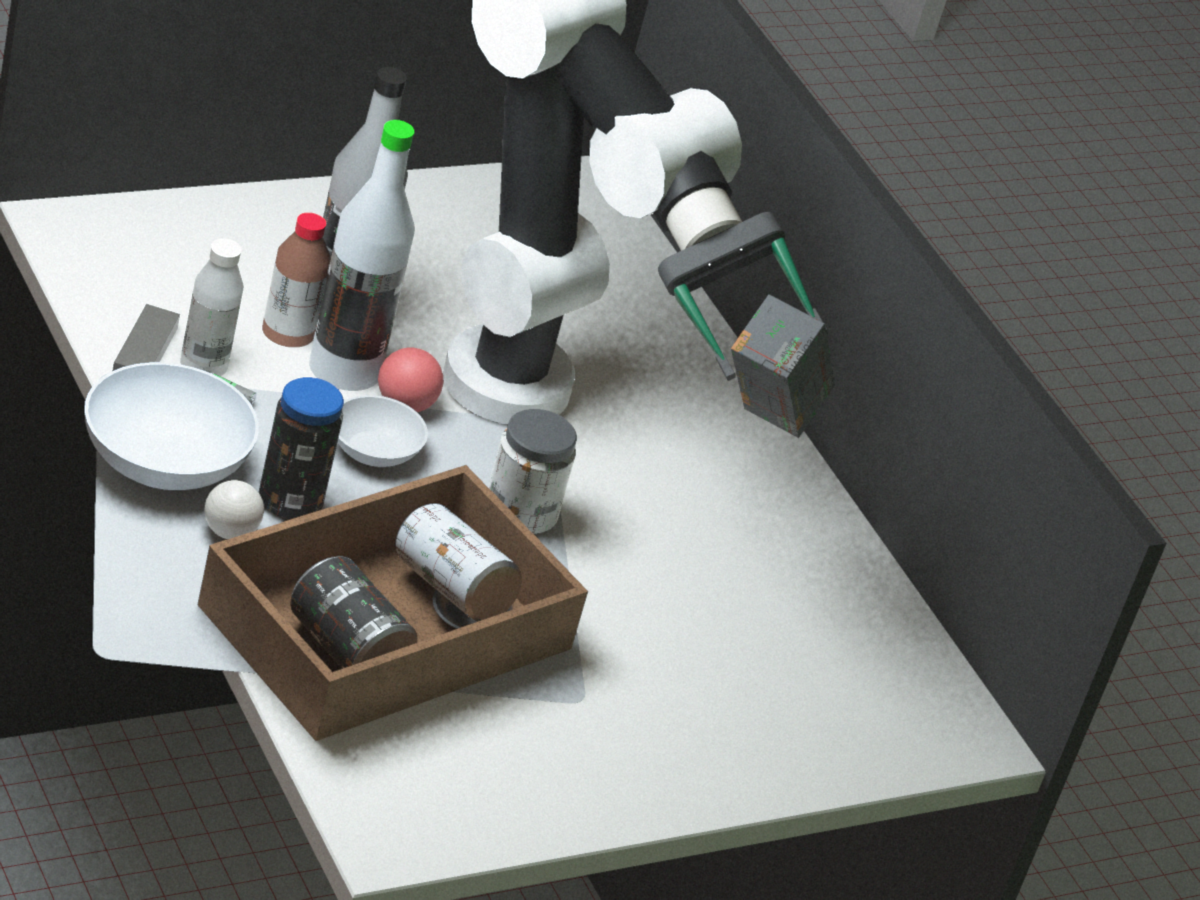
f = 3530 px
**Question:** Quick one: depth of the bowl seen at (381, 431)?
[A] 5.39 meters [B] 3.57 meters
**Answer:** B

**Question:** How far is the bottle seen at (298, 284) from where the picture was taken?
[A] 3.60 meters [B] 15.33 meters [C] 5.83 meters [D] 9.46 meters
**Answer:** A

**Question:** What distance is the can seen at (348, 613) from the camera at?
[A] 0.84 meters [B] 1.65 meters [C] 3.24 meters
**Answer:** C

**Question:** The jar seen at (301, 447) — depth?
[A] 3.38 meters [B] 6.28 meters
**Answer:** A

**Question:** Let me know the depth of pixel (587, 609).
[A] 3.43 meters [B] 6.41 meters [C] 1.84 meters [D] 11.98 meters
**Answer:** A

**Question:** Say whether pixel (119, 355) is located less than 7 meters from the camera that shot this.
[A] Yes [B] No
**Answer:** A

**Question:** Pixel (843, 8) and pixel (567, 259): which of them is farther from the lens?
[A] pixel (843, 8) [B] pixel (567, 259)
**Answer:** A

